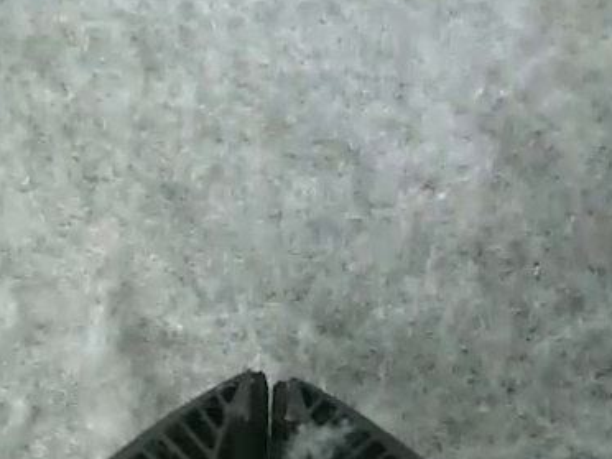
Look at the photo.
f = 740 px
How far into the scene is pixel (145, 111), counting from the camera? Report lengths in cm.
about 14.9 centimeters

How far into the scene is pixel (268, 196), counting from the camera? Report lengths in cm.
about 14.3 centimeters

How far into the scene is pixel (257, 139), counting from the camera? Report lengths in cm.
about 14.6 centimeters

